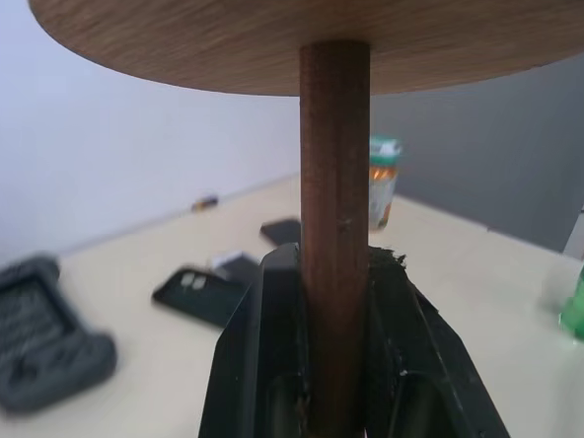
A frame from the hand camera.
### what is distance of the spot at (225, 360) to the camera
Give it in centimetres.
6.0 cm

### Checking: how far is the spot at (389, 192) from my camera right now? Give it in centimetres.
61.7 cm

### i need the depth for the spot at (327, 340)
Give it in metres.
0.069 m

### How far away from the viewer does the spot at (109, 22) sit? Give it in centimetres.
6.3 cm

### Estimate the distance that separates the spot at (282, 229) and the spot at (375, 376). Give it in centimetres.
52.6 cm

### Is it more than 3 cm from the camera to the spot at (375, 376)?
yes

